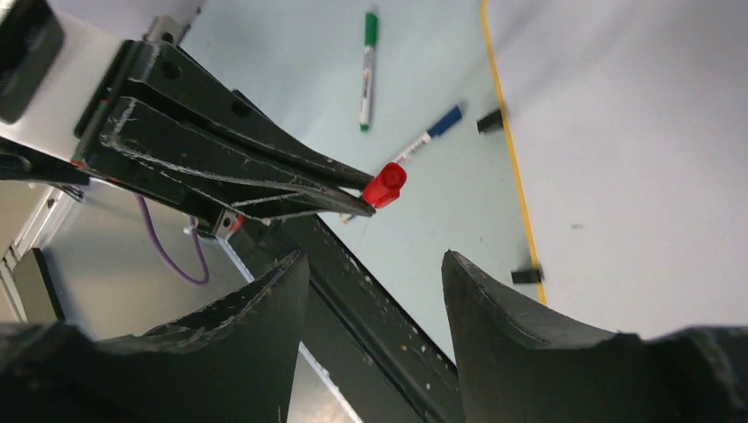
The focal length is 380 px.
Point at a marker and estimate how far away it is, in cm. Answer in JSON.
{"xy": [372, 21], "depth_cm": 44.2}
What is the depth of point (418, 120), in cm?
42.0
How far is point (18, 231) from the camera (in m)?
0.730
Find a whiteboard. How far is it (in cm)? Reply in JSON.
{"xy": [624, 70], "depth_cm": 25.0}
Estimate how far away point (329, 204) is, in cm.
20.7
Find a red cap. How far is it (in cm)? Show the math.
Location: (380, 193)
Opposite edges: (375, 177), (398, 197)
Apparent size = sqrt((398 - 375)**2 + (197 - 177)**2) = 30 px
Physical size ~ 1.4 cm
Distance = focal length * physical size / apparent size = 380 * 1.4 / 30 = 17.7 cm
